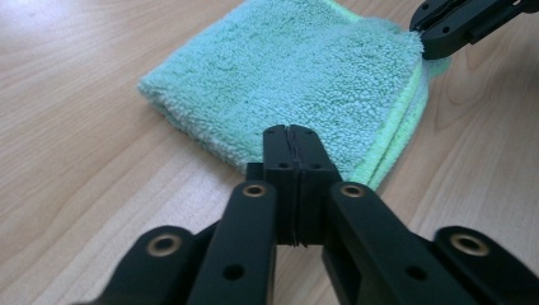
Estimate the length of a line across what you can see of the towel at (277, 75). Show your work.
Real size ≈ 12.9 cm
Edge pixels: (197, 35), (407, 140)
Apparent size = √((407 - 197)² + (140 - 35)²) = 235 px
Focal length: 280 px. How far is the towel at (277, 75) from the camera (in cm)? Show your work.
Depth = focal length · real size / apparent size = 280 · 12.9 / 235 = 15.4 cm
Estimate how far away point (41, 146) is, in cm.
14.1
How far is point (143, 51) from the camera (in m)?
0.177
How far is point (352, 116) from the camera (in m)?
0.130
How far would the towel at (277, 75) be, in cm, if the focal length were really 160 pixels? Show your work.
Depth = focal length · real size / apparent size = 160 · 12.9 / 235 = 8.8 cm
